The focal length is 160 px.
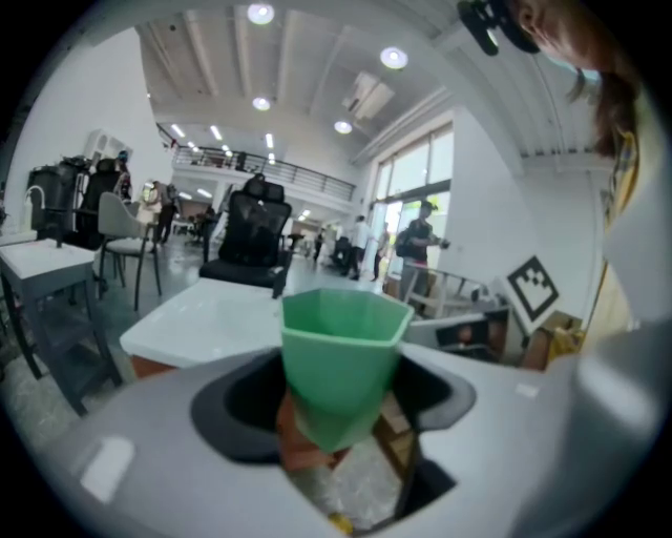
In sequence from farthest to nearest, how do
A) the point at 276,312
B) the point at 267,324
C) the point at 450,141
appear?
the point at 450,141 → the point at 276,312 → the point at 267,324

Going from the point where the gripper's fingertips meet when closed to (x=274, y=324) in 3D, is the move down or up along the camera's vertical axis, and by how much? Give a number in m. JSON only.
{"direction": "down", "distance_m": 0.093}

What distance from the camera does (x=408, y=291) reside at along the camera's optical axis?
5.077ft

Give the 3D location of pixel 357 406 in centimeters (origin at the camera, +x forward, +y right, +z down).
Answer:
(7.8, 1.2, 8.3)

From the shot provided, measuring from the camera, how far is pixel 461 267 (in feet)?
6.954

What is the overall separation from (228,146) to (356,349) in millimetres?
7415

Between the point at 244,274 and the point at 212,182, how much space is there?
5956 mm

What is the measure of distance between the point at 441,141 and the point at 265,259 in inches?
181.92

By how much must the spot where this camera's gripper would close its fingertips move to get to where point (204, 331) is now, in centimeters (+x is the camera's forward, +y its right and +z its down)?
(15.9, -29.4, 8.1)

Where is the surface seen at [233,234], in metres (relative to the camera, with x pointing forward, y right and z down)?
(1.050, -0.774, -0.259)

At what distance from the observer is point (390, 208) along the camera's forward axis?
456.5 centimetres

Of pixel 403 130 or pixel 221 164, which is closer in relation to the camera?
pixel 403 130

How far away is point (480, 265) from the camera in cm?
183.4

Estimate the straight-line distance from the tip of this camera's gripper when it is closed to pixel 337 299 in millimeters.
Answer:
32

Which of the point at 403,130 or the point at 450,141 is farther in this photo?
the point at 403,130

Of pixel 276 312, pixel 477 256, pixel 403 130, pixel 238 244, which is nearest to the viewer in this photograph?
pixel 276 312

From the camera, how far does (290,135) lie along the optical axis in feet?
15.562

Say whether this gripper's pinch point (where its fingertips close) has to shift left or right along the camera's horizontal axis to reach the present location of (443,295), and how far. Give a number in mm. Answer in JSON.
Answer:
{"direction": "right", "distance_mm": 906}

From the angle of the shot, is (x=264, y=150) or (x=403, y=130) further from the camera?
(x=264, y=150)

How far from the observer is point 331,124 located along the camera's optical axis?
4.868m

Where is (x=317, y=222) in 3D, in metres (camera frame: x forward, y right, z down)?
(6.178, -0.780, -1.893)

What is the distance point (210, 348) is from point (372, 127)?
6695 millimetres

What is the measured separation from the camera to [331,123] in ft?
15.810

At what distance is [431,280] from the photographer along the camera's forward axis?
2.458 meters

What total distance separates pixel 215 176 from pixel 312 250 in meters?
4.522

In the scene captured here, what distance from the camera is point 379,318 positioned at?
111 mm

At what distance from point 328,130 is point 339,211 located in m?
3.366
